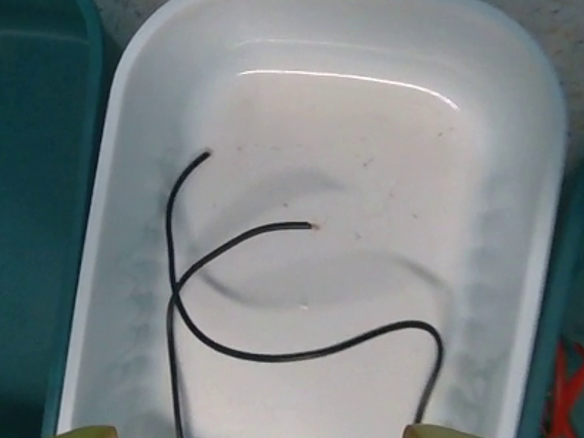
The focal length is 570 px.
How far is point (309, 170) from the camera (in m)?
0.26
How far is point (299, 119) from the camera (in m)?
0.27
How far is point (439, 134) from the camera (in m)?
0.25
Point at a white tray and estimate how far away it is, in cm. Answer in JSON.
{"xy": [532, 64], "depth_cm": 19.0}
